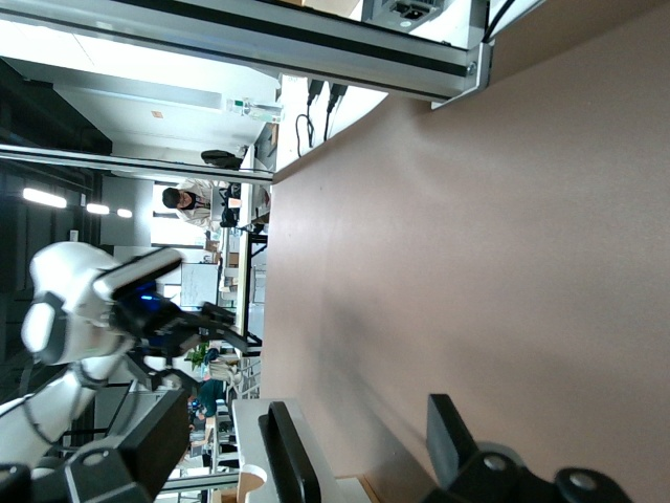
Which is farther away in this picture, point (x=94, y=315) or the handle located at (x=292, y=456)?
=> point (x=94, y=315)
Say whether point (x=460, y=42) sits closer to the lens than point (x=650, y=153) does. Yes or no?
=> no
Does point (x=464, y=313) lie beyond 20cm of the camera? Yes or no?
=> yes
How far from the camera would you say point (x=539, y=254) is?
=> 29.1cm
How far from the camera would you say point (x=610, y=315) is?
=> 23.7cm
Find the real distance, not the image one, between point (x=647, y=325) and the handle located at (x=292, y=456).
=> 26.0cm
